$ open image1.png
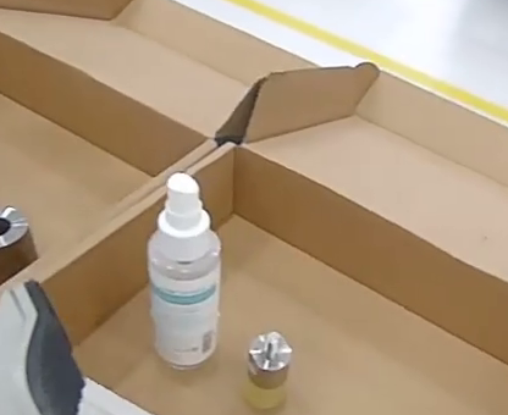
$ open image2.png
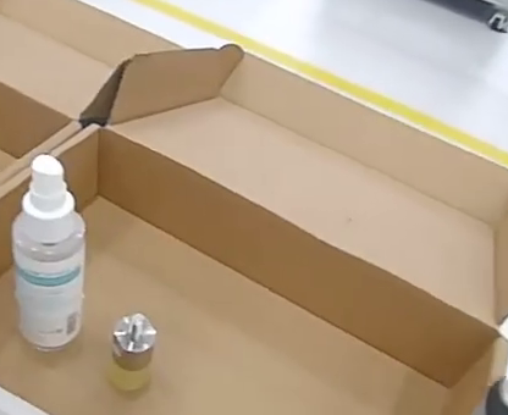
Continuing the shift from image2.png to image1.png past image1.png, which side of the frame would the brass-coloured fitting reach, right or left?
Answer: right
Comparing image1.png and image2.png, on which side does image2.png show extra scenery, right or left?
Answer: right
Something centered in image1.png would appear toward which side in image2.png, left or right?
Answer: left
